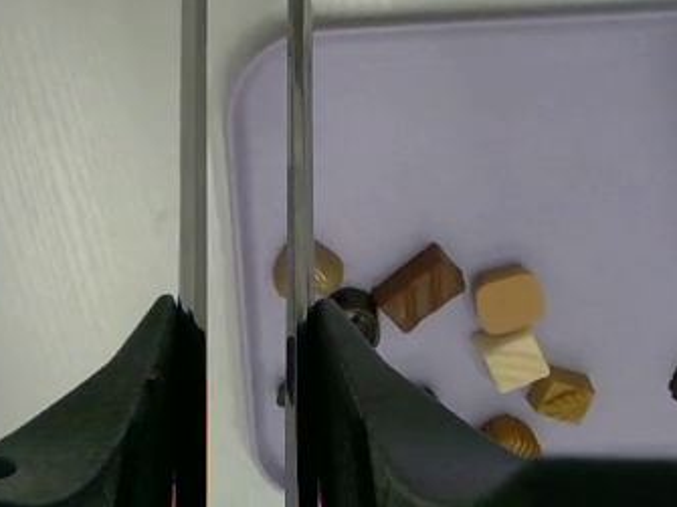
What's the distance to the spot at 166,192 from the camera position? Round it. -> 0.33 m
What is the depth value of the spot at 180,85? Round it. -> 0.31 m
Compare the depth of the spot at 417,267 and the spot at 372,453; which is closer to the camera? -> the spot at 372,453
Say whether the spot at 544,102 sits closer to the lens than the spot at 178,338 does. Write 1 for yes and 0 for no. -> 0
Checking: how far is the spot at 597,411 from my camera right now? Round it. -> 0.39 m
